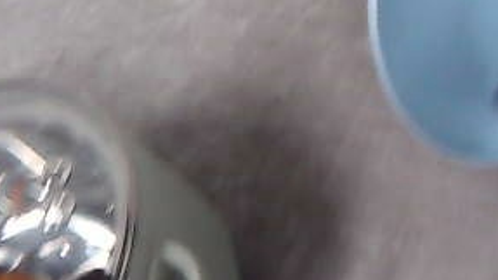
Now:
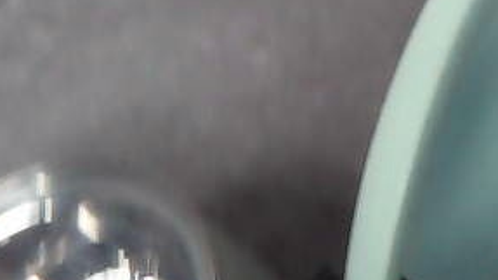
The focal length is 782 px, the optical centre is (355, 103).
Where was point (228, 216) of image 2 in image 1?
[154, 147]
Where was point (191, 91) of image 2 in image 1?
[114, 31]
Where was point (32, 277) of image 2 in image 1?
out of view
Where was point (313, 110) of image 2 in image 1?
[236, 38]
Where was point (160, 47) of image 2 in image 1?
out of view
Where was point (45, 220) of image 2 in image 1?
out of view
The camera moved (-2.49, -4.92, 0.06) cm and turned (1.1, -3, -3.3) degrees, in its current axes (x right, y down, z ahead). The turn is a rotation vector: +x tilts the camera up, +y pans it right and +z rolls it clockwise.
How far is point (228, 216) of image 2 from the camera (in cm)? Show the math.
Same point in image 1: (154, 147)
Lens distortion: small
Corrected for the turn = (154, 147) rotated by (-1.1, 3, 3.3) degrees = (194, 151)
Parallax in y = 151 - 216 = -65 px
Pixels from centre = 151 - 103 = 48 px
Depth = (focal length × move down - pixels from centre × move ahead) / parallax = (782 × (-4.92) - 48 × 0.06) / (-65) = (-3847.44 - 2.88) / (-65) = -3850.32 / (-65) = 59.2 cm
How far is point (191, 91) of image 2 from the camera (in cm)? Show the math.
Same point in image 1: (114, 31)
Lens distortion: small
Corrected for the turn = (114, 31) rotated by (-1.1, 3, 3.3) degrees = (163, 35)
Parallax in y = 35 - 91 = -56 px
Pixels from centre = 35 - 103 = -68 px
Depth = (focal length × move down - pixels from centre × move ahead) / parallax = (782 × (-4.92) - (-68) × 0.06) / (-56) = (-3847.44 - (-4.08)) / (-56) = -3843.36 / (-56) = 68.6 cm
